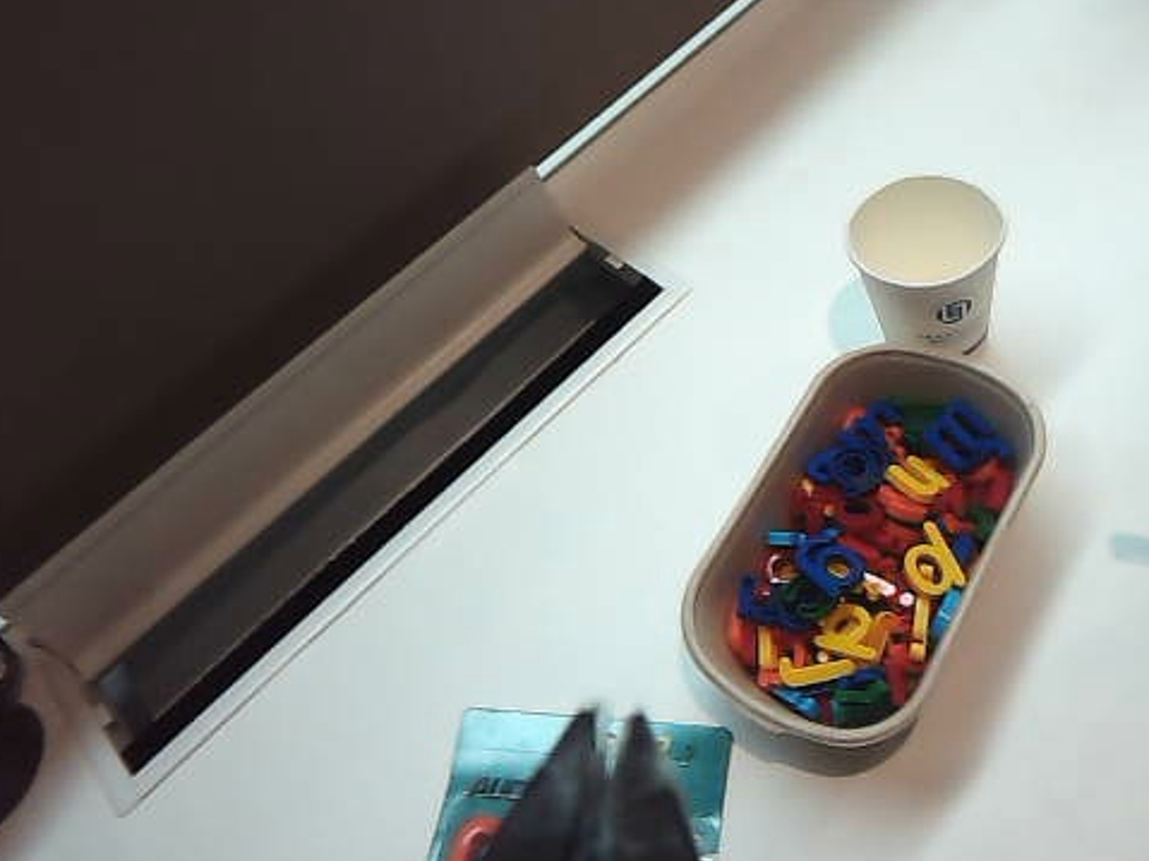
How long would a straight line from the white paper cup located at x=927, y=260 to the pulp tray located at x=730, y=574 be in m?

0.180 meters

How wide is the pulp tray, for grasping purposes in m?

0.107 meters

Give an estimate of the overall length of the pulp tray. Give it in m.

0.196 meters

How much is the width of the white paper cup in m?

0.070 meters

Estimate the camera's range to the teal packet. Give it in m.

0.486 meters

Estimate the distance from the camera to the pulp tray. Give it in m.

0.488 meters

